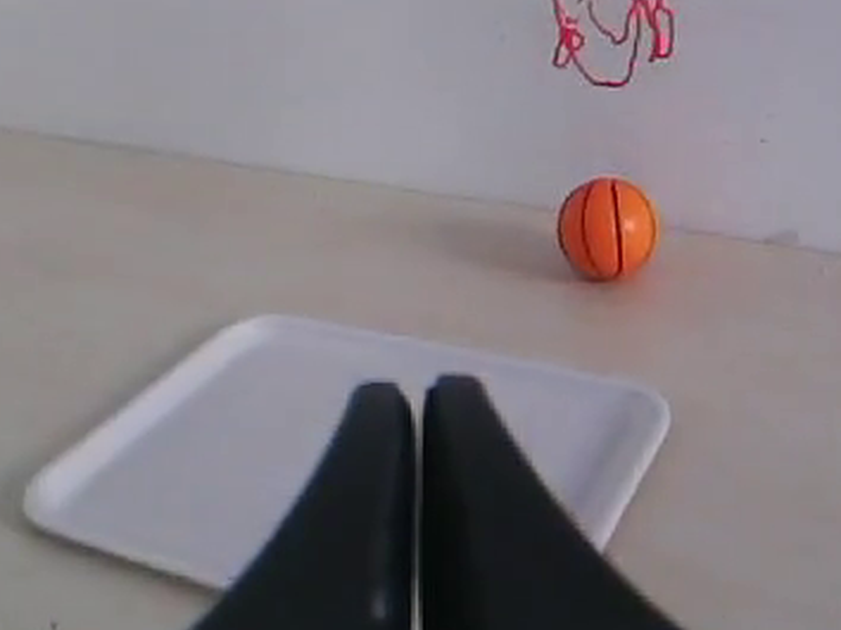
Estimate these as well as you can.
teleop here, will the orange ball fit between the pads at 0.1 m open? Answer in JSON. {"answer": true}
